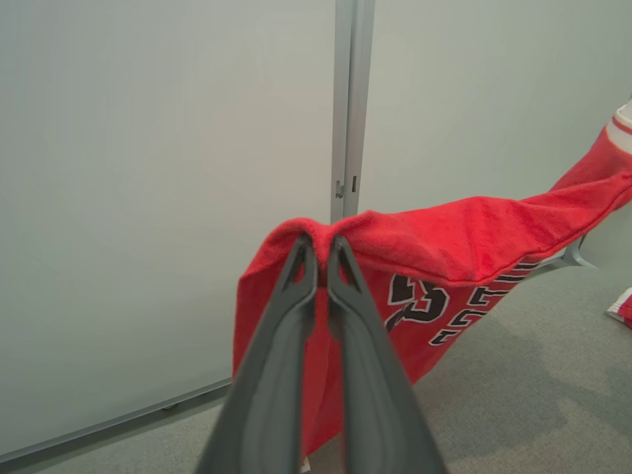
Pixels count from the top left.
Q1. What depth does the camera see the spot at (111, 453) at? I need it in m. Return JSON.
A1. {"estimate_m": 0.288}

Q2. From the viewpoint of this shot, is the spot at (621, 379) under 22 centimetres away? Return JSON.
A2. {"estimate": false}

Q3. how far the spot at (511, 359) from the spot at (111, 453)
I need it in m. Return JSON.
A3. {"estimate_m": 0.446}

